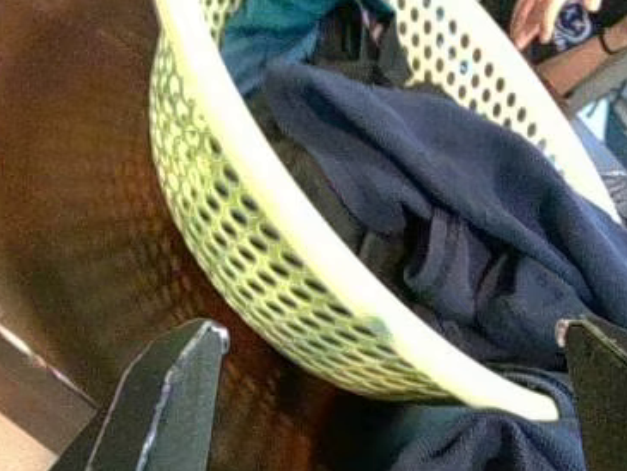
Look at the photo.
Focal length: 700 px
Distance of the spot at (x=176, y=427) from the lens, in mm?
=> 87 millimeters
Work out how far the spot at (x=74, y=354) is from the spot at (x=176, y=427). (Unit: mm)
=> 147 millimeters
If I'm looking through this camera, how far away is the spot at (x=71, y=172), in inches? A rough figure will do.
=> 10 inches
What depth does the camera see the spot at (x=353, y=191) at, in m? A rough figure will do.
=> 0.32 meters
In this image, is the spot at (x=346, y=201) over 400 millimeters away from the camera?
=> nope
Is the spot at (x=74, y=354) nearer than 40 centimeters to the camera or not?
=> yep
